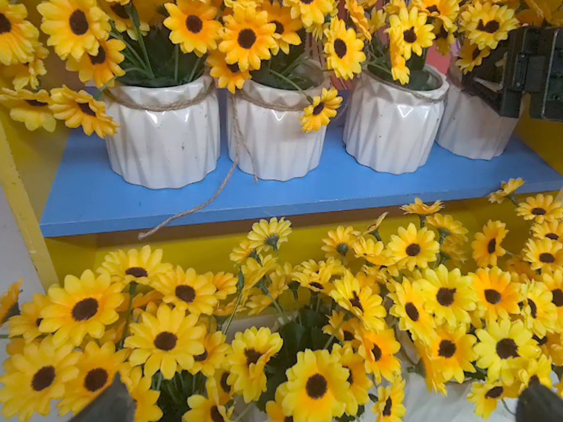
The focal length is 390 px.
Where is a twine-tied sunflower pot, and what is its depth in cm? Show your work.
Position in the image: (165, 144)
Opposite edges: (157, 88), (170, 187)
Apparent size = sqrt((170 - 157)^2 + (187 - 88)^2) = 100 px
Real size ≈ 7.6 cm
Distance from the camera = focal length * real size / apparent size = 390 * 7.6 / 100 = 29.6 cm
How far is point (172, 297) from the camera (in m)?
0.22
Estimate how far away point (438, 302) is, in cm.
26.2
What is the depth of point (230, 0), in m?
0.25
